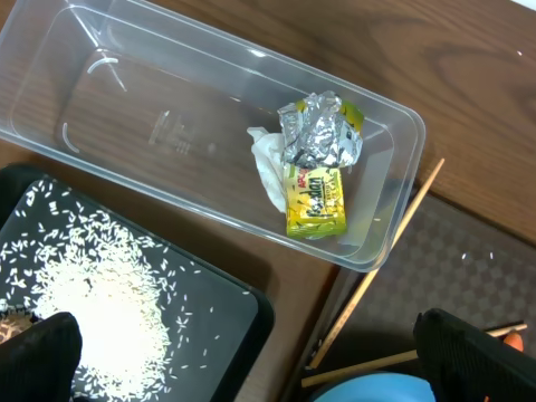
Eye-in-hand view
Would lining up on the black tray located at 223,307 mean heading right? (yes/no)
no
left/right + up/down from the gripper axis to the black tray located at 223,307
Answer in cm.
left by 2.4 cm, down by 17.1 cm
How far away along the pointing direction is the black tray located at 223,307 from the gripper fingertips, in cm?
19.6 cm
